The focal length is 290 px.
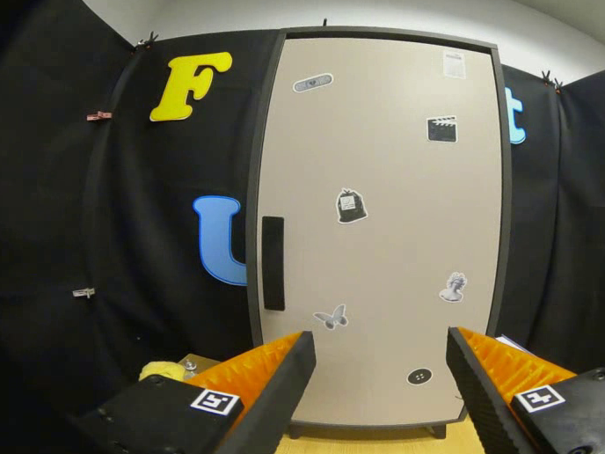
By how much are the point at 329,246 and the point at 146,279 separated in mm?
767

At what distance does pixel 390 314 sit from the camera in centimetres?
38.4

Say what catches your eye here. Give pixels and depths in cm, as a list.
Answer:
- butterfly (333, 318): 40.0 cm
- white paper label (454, 63): 33.4 cm
- beige shoe cabinet door (380, 226): 37.5 cm
- clapperboard (441, 128): 34.8 cm
- dark button-like disc (419, 377): 38.7 cm
- black vertical handle (272, 262): 40.4 cm

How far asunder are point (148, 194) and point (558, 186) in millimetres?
1408

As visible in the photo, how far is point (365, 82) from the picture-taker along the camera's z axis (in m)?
0.363

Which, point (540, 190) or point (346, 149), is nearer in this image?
point (346, 149)

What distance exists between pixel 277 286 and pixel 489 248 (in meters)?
0.312

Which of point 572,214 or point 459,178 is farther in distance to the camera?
point 572,214

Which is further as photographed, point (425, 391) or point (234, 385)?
point (425, 391)

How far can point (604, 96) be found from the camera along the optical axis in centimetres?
42.3

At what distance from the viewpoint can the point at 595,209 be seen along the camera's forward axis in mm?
535

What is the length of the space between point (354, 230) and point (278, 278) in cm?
13.3

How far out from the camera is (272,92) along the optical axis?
390 millimetres

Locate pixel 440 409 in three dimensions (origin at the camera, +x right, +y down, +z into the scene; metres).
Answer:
(0.220, 0.401, 0.389)

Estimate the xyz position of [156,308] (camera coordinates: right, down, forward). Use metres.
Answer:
(-0.521, 0.316, 0.870)

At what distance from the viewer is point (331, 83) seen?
37.2 cm

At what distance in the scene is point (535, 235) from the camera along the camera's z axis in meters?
0.724

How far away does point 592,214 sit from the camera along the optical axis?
549 millimetres
